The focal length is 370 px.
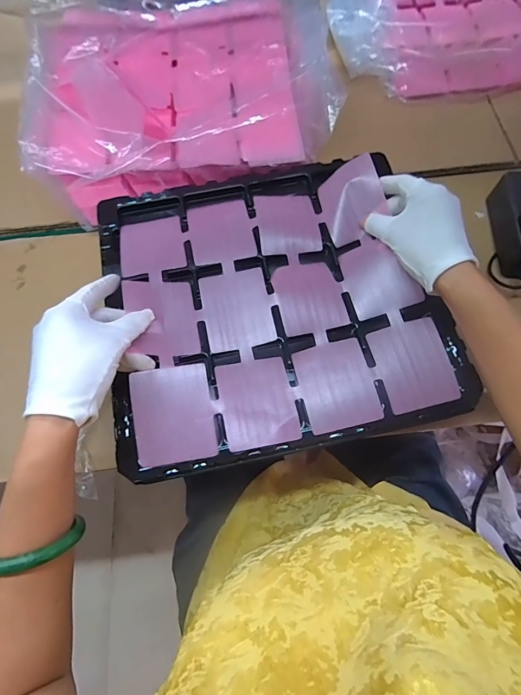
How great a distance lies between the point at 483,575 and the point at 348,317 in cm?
25.1

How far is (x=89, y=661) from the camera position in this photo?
953 millimetres

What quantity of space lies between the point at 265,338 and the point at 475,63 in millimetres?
569

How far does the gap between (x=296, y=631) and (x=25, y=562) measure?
0.195m

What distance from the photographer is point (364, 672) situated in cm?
19.0

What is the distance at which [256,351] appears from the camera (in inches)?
15.59

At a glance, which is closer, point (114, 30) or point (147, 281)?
point (147, 281)

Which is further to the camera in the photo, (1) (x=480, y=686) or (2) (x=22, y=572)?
(2) (x=22, y=572)

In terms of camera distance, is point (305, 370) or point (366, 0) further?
point (366, 0)

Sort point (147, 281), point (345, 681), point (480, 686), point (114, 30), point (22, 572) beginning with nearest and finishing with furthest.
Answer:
point (480, 686), point (345, 681), point (22, 572), point (147, 281), point (114, 30)

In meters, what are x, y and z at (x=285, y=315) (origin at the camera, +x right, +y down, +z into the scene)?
(0.027, -0.034, 0.397)

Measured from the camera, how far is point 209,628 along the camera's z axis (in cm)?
22.8

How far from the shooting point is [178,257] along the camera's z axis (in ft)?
1.395

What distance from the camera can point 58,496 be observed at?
28.3 centimetres

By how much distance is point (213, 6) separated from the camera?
55.1 cm

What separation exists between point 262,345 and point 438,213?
0.215m

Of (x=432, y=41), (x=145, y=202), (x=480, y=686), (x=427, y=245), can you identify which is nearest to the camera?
(x=480, y=686)

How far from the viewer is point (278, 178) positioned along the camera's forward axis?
18.59 inches

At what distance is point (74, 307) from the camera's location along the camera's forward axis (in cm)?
31.9

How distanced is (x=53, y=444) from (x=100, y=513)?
3.069 feet

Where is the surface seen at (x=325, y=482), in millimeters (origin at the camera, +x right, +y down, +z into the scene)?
(89, 185, 504)

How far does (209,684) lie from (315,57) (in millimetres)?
627

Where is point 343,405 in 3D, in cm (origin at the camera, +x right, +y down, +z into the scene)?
(8.3, 5.8, 36.7)
